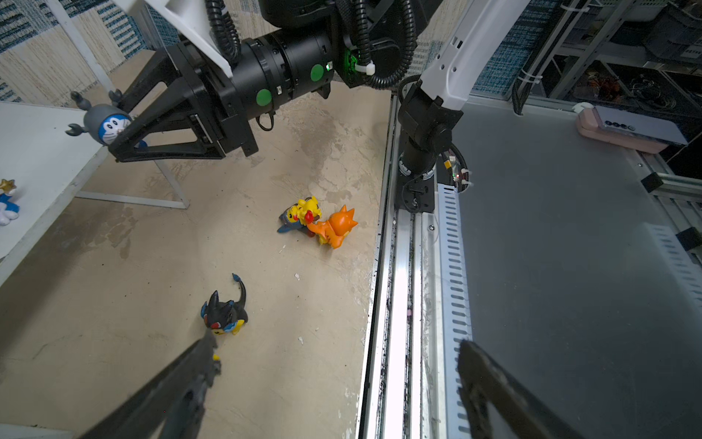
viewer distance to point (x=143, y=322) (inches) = 12.2
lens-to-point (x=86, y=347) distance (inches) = 11.4
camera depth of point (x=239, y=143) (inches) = 8.2
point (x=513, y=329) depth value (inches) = 14.1
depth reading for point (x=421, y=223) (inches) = 17.2
